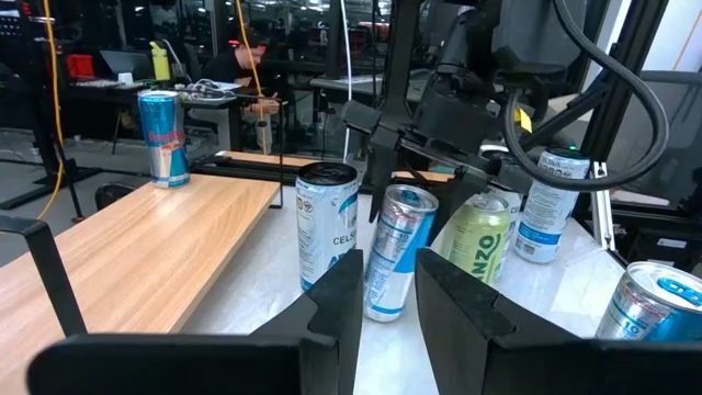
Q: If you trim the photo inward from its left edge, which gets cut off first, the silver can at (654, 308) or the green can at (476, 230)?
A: The green can.
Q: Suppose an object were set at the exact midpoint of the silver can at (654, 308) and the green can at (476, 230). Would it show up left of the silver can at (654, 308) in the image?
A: Yes.
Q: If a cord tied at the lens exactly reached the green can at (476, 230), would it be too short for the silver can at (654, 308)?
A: No.
